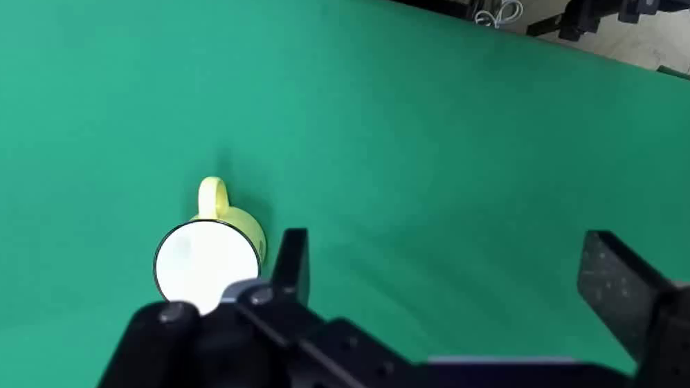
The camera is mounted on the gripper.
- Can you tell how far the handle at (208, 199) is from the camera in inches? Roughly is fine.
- about 18 inches
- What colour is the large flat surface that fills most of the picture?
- Green
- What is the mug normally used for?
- Drinking beverages
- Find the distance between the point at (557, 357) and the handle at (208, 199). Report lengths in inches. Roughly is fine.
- about 17 inches
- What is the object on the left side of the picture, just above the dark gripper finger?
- A mug
